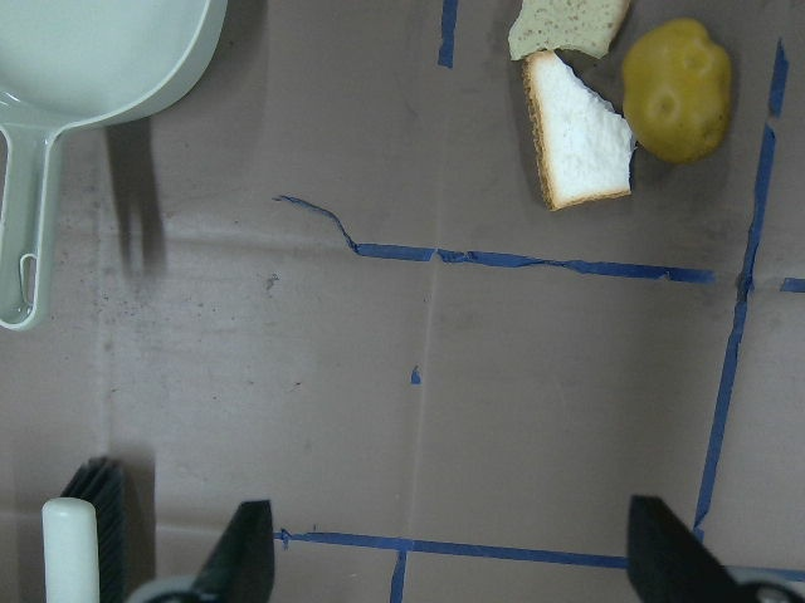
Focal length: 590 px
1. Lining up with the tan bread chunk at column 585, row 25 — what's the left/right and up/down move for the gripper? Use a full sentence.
Along its own axes, the gripper should go toward the tan bread chunk at column 585, row 25 by 11.1 cm to the right and 21.9 cm up.
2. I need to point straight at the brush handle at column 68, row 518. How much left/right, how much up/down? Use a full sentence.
To center the brush handle at column 68, row 518 on the tool axis, the gripper moves 25.5 cm to the left and 12.7 cm down.
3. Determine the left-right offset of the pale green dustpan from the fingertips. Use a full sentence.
Lining my fingers up with the pale green dustpan takes a sideways move of 24.5 cm to the left.
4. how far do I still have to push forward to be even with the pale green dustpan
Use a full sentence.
The approach depth from the fingertips to the pale green dustpan is about 28.4 cm.
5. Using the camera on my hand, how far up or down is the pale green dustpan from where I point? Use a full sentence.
Seen from the wrist camera, the pale green dustpan sits off the gripper axis vertically, at 20.0 cm up.
